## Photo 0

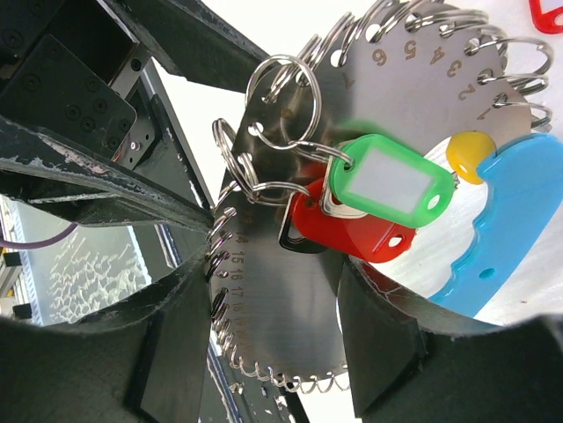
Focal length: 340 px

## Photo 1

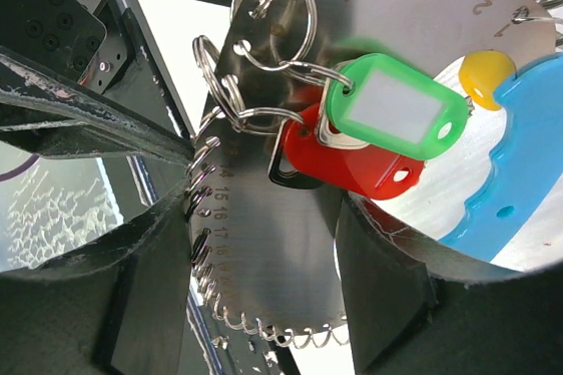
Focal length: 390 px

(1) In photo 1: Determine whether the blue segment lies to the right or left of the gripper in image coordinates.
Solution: right
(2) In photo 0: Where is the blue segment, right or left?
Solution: right
